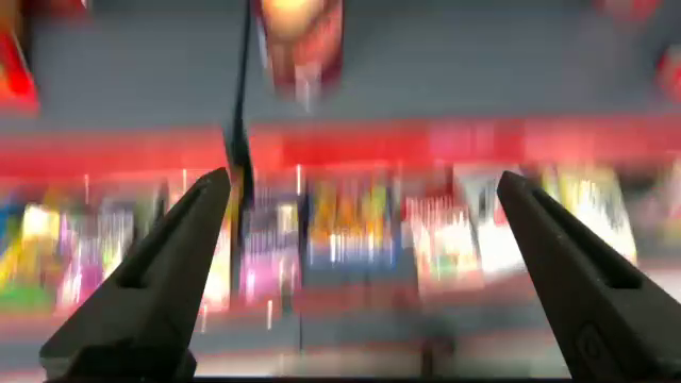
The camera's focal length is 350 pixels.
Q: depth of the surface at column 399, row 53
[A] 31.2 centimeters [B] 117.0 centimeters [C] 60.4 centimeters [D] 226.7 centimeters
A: A
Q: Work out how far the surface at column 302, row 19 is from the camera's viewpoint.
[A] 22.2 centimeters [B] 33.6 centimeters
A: A
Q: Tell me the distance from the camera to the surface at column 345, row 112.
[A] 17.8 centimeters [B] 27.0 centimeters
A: B
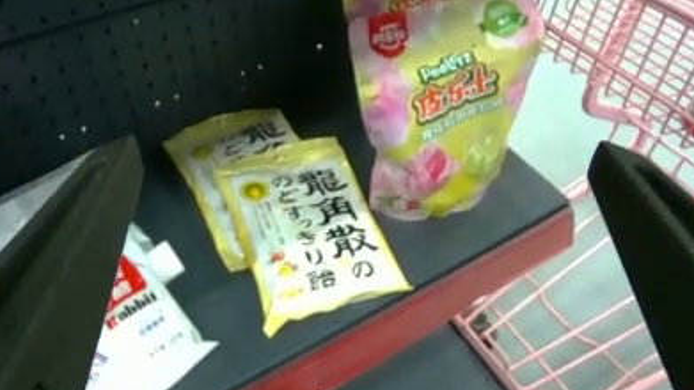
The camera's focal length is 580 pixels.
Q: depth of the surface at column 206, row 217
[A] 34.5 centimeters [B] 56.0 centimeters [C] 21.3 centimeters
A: B
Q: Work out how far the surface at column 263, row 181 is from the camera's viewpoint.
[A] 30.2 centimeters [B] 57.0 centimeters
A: B
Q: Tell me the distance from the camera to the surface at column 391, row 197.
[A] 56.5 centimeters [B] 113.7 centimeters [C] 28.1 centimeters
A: A
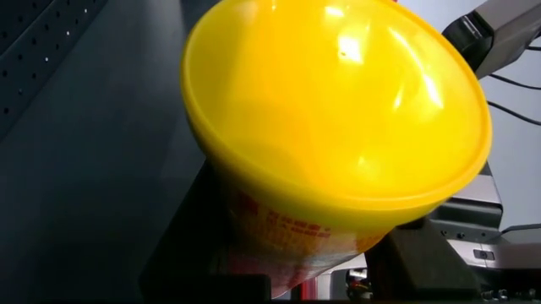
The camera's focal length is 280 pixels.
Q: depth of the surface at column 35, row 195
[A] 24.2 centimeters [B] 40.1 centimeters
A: A
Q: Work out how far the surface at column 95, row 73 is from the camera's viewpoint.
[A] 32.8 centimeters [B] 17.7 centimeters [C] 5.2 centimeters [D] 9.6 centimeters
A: A
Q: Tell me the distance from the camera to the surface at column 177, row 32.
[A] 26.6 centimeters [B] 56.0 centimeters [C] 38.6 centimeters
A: C
